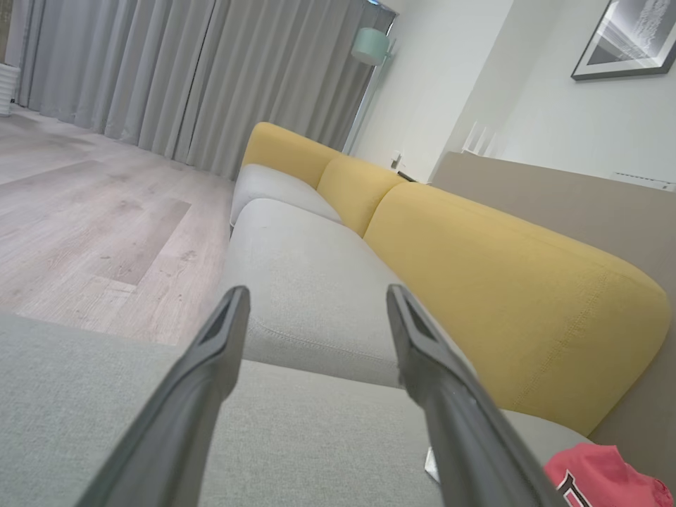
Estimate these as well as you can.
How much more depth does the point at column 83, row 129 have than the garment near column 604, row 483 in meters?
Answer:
It's 2.62 m farther away.
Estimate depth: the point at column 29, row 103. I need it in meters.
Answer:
It's roughly 2.82 m from the lens.
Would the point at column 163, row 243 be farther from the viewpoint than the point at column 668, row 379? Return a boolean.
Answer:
true
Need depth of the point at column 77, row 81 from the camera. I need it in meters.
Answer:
The depth is 2.87 m.
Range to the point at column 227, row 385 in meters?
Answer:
Roughly 0.08 m from the viewpoint.
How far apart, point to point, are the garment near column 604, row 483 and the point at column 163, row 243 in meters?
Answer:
About 1.59 m.
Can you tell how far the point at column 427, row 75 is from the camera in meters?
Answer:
The point at column 427, row 75 sits about 2.41 m away.
